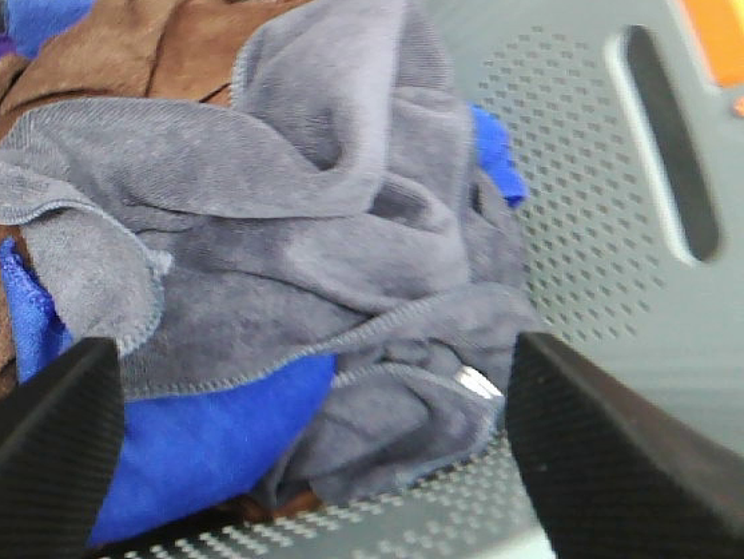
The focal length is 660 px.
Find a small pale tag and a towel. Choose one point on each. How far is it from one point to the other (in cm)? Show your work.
Small pale tag: at (477, 383), depth ≈ 32.5 cm
Towel: at (291, 225), depth ≈ 27.1 cm
Offset across the image ≈ 11.9 cm
Depth offset = 32.5 - 27.1 = 5.4 cm
Distance = sqrt(offset across the image^2 + depth offset^2) = sqrt(11.9^2 + 5.4^2) = 13.1 cm
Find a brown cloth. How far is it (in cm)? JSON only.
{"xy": [118, 38], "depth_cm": 28.0}
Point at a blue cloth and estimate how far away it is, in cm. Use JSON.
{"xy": [211, 440], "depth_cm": 25.6}
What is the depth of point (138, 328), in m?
0.218
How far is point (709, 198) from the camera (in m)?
0.300
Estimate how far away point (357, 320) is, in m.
0.293
